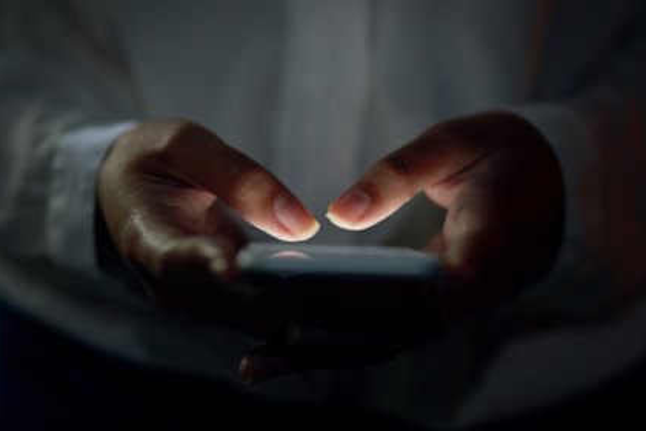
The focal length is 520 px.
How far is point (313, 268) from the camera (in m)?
0.170
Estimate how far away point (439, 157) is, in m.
0.222
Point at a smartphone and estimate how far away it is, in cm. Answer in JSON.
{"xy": [340, 271], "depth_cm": 17.0}
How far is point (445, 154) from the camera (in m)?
0.224
